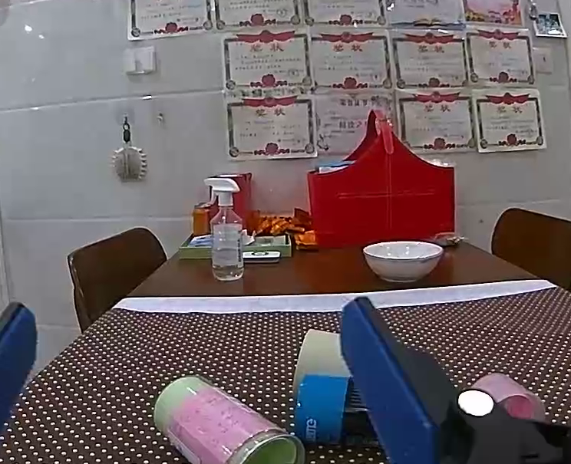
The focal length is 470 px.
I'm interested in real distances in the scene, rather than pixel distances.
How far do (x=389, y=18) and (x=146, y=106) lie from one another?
842 mm

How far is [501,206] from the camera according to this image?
4.934 feet

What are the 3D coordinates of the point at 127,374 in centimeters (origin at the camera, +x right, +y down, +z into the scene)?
(-18.6, 17.9, 54.1)

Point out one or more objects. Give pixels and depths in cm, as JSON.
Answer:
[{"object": "pink-and-green cup", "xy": [227, 442], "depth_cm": 32.6}, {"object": "blue cup", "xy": [321, 410], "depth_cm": 39.2}]

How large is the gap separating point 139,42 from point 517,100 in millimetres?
1294

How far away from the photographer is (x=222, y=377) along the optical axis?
1.819ft

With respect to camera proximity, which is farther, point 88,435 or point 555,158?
point 555,158

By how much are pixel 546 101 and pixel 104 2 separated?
157.2 centimetres

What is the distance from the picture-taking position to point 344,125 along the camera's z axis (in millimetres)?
1448

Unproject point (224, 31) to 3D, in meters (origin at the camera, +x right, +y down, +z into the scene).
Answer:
(-0.176, -0.628, 1.389)

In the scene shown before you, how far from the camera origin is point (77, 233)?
4.849 feet

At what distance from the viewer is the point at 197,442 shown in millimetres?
342

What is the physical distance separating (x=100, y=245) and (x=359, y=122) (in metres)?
0.865

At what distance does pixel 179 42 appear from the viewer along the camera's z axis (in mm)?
1390

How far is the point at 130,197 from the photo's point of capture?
1.464m

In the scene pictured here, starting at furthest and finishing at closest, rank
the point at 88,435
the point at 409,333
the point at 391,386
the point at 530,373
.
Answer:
the point at 409,333 → the point at 530,373 → the point at 88,435 → the point at 391,386

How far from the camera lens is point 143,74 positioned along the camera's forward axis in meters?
1.401
